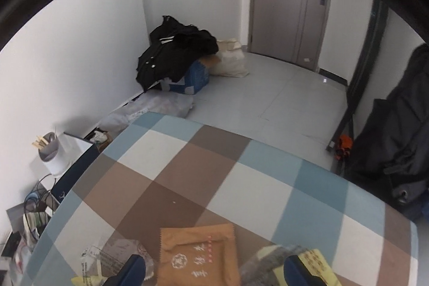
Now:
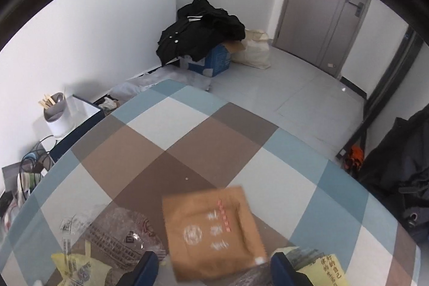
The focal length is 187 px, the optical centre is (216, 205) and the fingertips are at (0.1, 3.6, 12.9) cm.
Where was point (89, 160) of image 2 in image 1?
[90, 197]
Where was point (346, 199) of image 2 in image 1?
[325, 193]
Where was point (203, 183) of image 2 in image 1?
[188, 203]
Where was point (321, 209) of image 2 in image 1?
[299, 207]
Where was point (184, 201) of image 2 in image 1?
[178, 232]
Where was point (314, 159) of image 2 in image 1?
[288, 162]
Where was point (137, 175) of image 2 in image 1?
[133, 205]
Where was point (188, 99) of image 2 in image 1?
[167, 128]
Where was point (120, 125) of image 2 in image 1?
[112, 162]
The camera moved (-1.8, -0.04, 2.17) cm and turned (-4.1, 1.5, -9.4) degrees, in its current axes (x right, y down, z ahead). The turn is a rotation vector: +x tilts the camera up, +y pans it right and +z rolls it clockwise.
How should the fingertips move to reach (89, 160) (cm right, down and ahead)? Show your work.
Same point in image 1: (90, 197)
Lens distortion: too large to triangulate
Depth ≈ 14.5 cm
Right of the camera ≈ -12.1 cm
Down from the camera ≈ -4.3 cm
Offset = (right, down, depth) - fingertips = (-12.1, -4.3, 14.5) - (0.1, 3.6, 12.9) = (-12.2, -7.9, 1.6) cm
Is that point where the fingertips would close? no
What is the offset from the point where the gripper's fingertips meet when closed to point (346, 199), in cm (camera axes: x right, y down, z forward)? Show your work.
Same point in image 1: (325, 193)
Lens distortion: too large to triangulate
Depth ≈ 15.1 cm
Right of the camera ≈ 12.9 cm
Down from the camera ≈ -0.6 cm
Offset = (right, down, depth) - fingertips = (12.9, -0.6, 15.1) - (0.1, 3.6, 12.9) = (12.8, -4.2, 2.2) cm
Is that point where the fingertips would close? no
